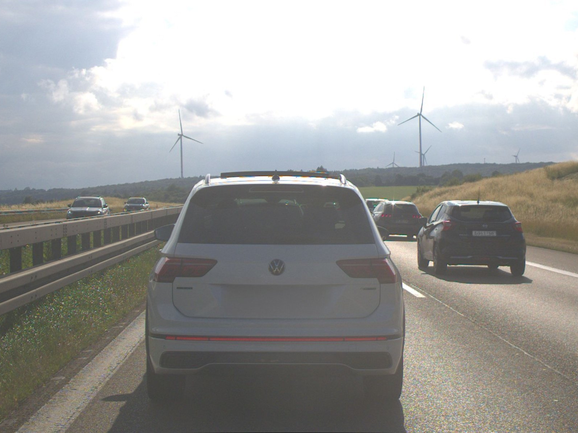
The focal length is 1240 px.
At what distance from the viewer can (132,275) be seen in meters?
17.7

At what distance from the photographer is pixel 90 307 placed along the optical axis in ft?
45.1

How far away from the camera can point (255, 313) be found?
816 centimetres

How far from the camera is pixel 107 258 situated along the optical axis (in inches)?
683

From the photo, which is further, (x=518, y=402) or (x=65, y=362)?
(x=65, y=362)

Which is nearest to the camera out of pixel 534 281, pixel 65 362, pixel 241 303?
pixel 241 303

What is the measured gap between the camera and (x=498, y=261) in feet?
76.3

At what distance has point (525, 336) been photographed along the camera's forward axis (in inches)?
529

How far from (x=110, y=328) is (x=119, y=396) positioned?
4.41 meters

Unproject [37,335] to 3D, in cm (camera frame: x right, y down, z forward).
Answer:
(-230, 108, 1129)

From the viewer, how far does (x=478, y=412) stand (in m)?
8.66

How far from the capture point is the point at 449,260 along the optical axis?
23.7m

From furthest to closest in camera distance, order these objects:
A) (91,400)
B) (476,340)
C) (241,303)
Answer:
(476,340) > (91,400) > (241,303)

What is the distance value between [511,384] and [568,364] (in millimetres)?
1618

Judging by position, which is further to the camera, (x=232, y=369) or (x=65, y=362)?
(x=65, y=362)

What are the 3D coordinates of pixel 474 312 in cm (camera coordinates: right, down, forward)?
(243, 125, 1621)

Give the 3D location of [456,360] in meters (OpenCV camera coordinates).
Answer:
(1.53, 1.31, 11.33)

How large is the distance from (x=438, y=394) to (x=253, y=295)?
2164 millimetres

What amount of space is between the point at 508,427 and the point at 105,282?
29.5 feet

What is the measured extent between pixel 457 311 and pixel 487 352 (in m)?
4.30

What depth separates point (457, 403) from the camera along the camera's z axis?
911cm

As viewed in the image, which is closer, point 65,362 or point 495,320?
point 65,362

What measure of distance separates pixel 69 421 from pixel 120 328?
5.83m
